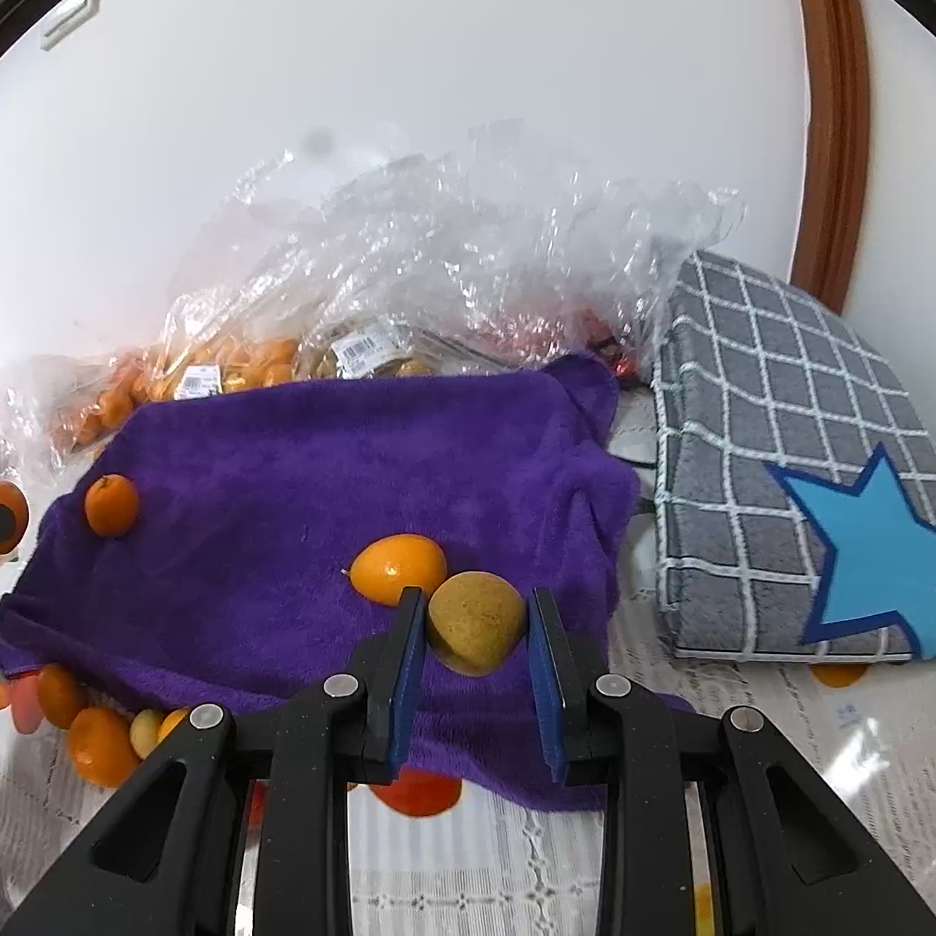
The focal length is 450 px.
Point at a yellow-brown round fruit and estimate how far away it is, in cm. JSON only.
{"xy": [477, 621], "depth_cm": 10.5}
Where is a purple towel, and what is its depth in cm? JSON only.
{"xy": [295, 502], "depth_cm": 24.5}
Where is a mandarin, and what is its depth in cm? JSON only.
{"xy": [111, 503], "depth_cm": 21.3}
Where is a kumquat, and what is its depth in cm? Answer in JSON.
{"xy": [398, 567], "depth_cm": 17.8}
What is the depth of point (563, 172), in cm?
21.2
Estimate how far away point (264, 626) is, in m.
0.187
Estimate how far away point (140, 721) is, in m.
0.131
